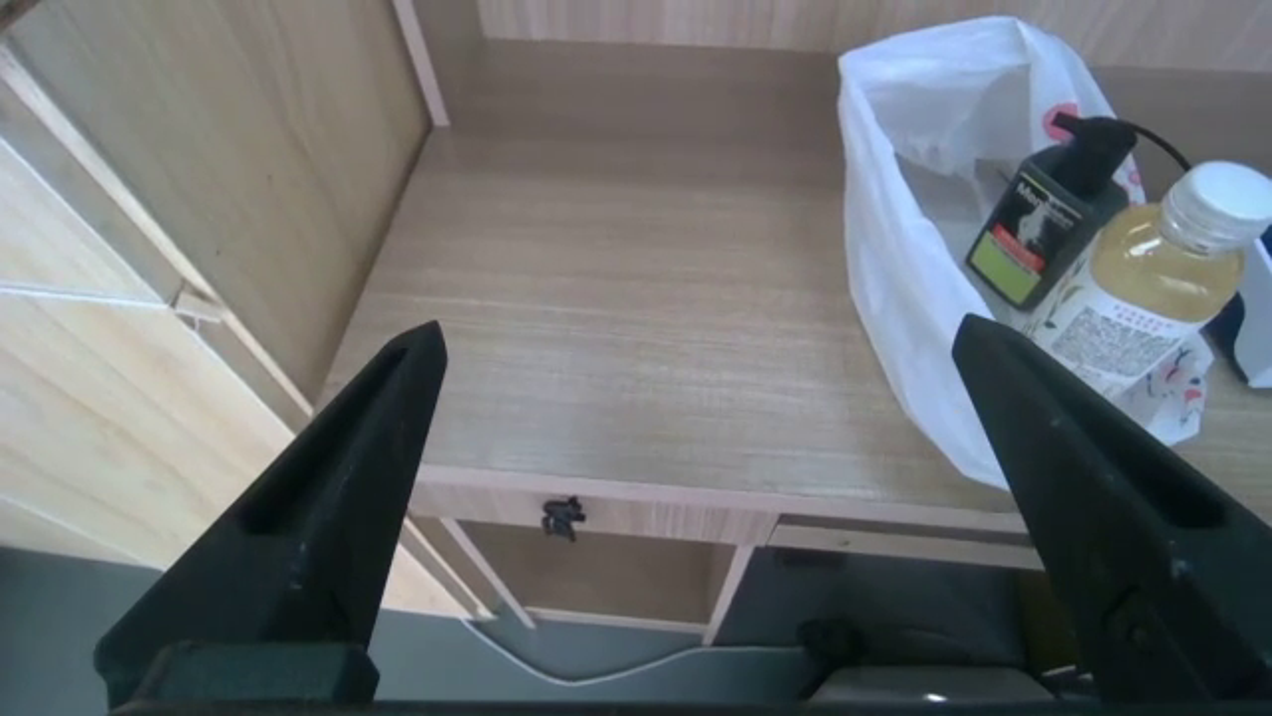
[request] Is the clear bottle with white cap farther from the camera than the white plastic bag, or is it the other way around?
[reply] The white plastic bag.
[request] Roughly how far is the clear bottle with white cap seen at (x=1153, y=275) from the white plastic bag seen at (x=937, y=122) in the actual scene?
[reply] ~24.1 cm
